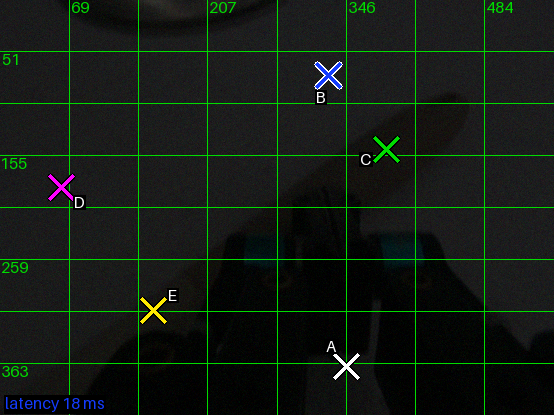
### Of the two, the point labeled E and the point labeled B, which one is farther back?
point labeled B

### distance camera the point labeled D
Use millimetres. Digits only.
134

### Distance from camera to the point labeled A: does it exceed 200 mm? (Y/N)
N.

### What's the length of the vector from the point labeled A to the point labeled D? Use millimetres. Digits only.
113

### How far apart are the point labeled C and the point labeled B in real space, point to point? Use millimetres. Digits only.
76

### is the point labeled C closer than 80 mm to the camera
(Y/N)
N.

